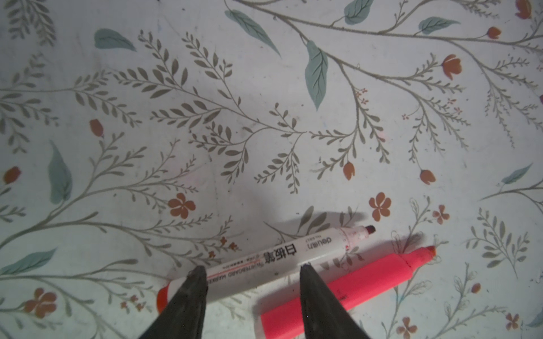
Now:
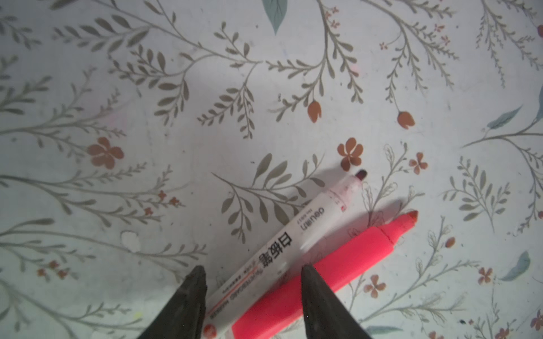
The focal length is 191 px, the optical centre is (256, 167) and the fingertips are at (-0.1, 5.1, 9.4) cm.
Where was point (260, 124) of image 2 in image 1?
[304, 181]
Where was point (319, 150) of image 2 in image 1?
[353, 203]
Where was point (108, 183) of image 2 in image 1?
[182, 230]
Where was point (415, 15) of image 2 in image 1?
[430, 92]
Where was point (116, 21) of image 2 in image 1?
[197, 104]
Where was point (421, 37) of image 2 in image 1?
[437, 108]
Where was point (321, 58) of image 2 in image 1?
[354, 127]
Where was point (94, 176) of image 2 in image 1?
[171, 225]
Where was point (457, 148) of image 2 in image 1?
[475, 201]
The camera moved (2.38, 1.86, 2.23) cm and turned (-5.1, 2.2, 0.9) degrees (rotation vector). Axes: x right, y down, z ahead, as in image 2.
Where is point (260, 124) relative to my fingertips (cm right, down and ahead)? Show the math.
Same point in image 1: (304, 181)
Lens distortion: small
Without the rotation = (304, 181) rotated by (5.1, -2.2, -0.9) degrees = (296, 163)
Shift in y = 163 - 124 = 39 px
Pixels from centre = 163 - 167 = -4 px
Depth = (focal length * move down - pixels from centre * move ahead) / shift = (191 * 1.86 - (-4) * 2.23) / 39 = (355.26 - (-8.92)) / 39 = 364.18 / 39 = 9.3 cm
Right of the camera = (x - centre x) * depth / focal length = (260 - 256) * 9.3 / 191 = 0.2 cm
Down from the camera = (y - centre y) * depth / focal length = (124 - 167) * 9.3 / 191 = -2.1 cm
From the fingertips = (right, down, depth) - fingertips = (0.2, -2.1, 9.3) - (-0.1, 5.1, 9.4) = (0.3, -7.2, -0.1) cm
Would closing now pinch that exact spot? no
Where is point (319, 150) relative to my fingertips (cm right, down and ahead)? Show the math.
Same point in image 1: (353, 203)
Lens distortion: small, but non-square pixels can throw off triangulation
Depth: about 10.6 cm
Right of the camera = (x - centre x) * depth / focal length = (319 - 256) * 10.6 / 191 = 3.5 cm
Down from the camera = (y - centre y) * depth / focal length = (150 - 167) * 10.6 / 191 = -0.9 cm
From the fingertips = (right, down, depth) - fingertips = (3.5, -0.9, 10.6) - (-0.1, 5.1, 9.4) = (3.6, -6.0, 1.2) cm
Would closing now pinch that exact spot? no
